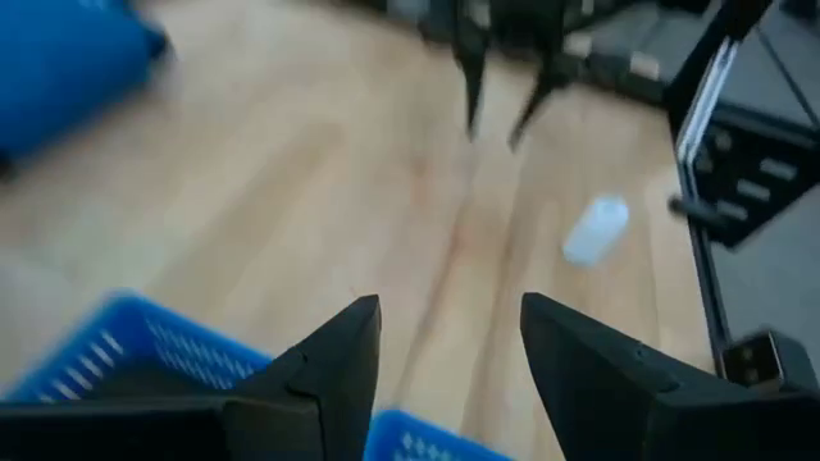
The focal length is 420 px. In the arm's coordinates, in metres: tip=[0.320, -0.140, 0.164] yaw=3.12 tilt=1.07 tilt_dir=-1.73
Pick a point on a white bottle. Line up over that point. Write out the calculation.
White bottle: at (598, 229)
Going straight down, the gripper lands at: (356, 458)
Gap right in the image ≈ 0.173 m
Gap up in the image ≈ 0.163 m
Image right, in the arm's axes = (cos(yaw), sin(yaw)) = (cos(3.12), sin(3.12)) = (-1.000, 0.022)
Image up, in the arm's axes = (-sin(yaw), cos(yaw)) = (-0.022, -1.000)
Move = gap right * image right + gap up * image up = 0.173 * (-1.000, 0.022) + 0.163 * (-0.022, -1.000) = (-0.177, -0.159) m
Goal = tip + move = (0.320, -0.140) + (-0.177, -0.159) = (0.143, -0.299) m
Distance to move = sqrt((-0.177)^2 + (-0.159)^2) = 0.238 m
Lined up already (within 0.02 m)? 0.238 >= 0.02, so no
